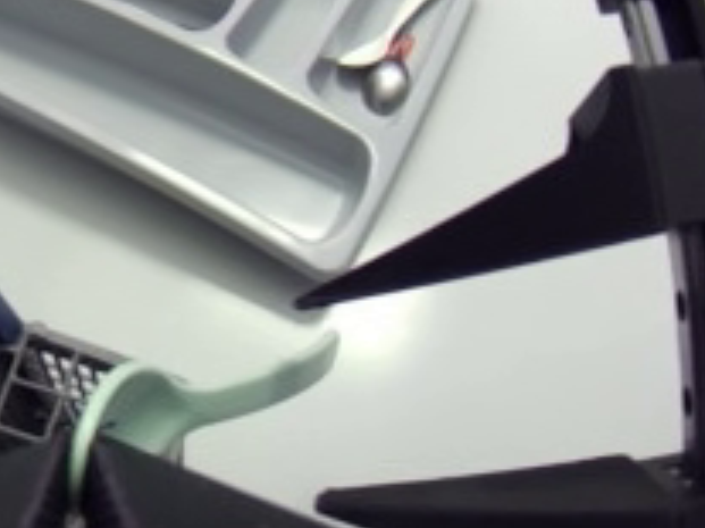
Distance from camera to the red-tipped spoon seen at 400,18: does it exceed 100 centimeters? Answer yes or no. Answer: No
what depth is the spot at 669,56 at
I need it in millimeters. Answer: Depth: 153 millimeters.
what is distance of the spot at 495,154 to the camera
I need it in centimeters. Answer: The spot at 495,154 sits about 47.5 centimeters away.
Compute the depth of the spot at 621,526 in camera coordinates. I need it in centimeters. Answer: Approximately 13.6 centimeters.
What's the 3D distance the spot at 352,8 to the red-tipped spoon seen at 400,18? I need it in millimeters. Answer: Straight line: 44 millimeters.
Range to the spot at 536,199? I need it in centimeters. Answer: The camera is 14.1 centimeters from the spot at 536,199.
